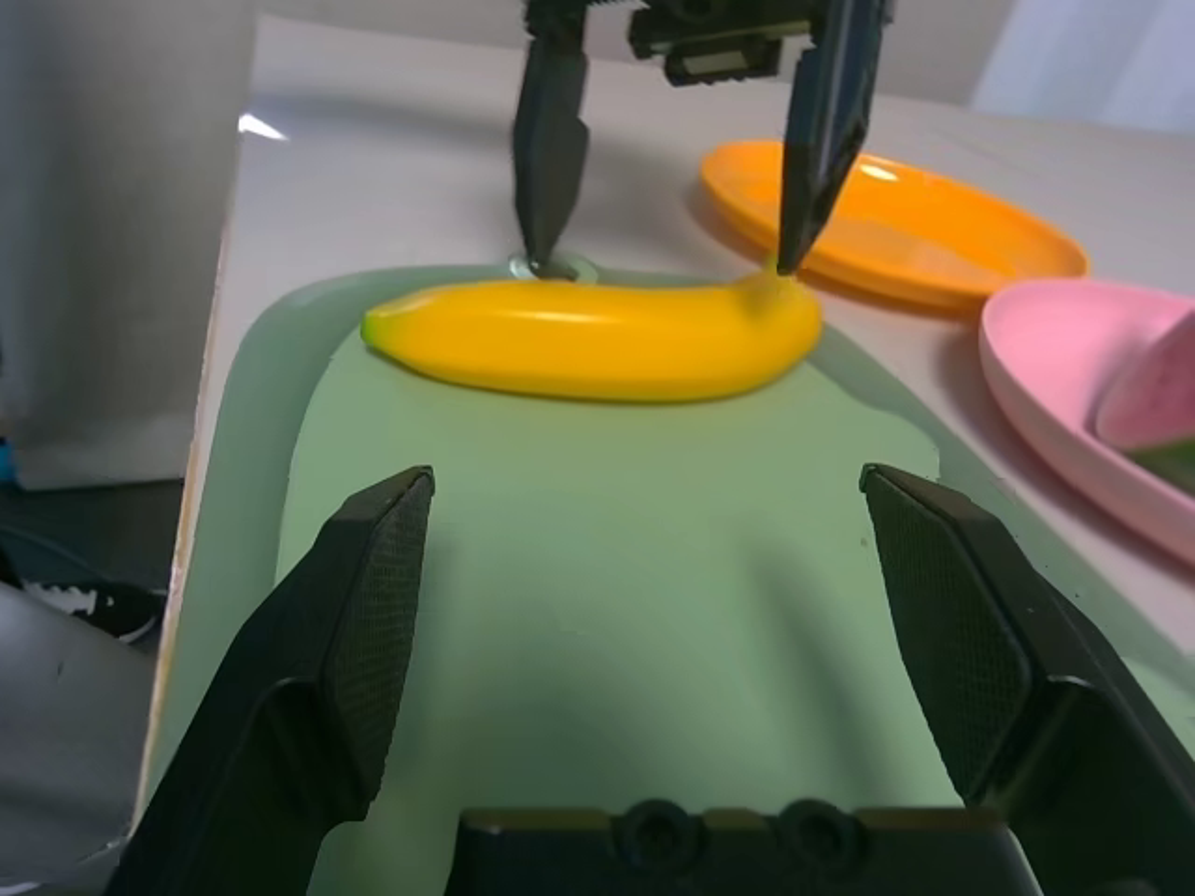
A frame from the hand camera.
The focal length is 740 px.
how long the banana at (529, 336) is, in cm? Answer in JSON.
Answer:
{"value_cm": 13.9}
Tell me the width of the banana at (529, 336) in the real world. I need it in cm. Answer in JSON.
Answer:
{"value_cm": 3.4}
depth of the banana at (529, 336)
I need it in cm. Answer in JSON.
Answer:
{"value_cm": 20.8}
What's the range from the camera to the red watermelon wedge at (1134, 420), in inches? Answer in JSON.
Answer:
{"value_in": 8.7}
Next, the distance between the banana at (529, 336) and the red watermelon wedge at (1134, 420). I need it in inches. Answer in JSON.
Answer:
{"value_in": 7.2}
